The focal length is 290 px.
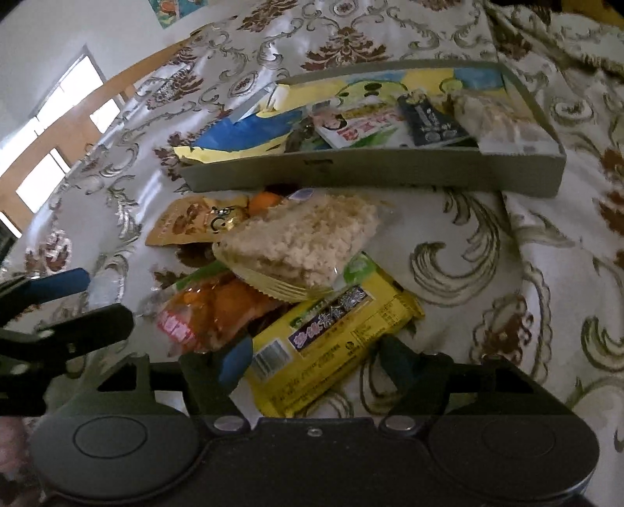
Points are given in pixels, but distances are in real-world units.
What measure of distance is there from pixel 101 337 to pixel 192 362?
0.195 ft

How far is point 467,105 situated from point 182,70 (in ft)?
2.154

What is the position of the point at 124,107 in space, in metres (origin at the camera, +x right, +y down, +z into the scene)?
(-0.439, -0.371, 0.485)

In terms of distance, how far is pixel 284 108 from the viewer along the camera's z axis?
1.244ft

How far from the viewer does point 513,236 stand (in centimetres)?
15.6

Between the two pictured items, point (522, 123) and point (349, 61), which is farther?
point (349, 61)

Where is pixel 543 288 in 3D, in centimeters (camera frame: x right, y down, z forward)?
(11.3, 0.9, 11.1)

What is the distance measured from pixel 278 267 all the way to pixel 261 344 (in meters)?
0.047

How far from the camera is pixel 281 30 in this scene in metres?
0.470

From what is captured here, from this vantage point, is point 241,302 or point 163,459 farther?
point 241,302

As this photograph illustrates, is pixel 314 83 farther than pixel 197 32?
No

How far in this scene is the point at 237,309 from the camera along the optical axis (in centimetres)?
17.1

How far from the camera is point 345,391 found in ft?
0.477

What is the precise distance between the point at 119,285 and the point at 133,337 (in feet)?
0.160

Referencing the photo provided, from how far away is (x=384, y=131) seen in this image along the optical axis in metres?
0.244

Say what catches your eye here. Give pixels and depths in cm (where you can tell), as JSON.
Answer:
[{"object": "bright window", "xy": [44, 182]}, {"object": "yellow snack bar", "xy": [332, 335], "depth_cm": 15.8}]

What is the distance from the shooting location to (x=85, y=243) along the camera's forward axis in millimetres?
264

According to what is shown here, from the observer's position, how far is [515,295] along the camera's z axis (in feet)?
0.444
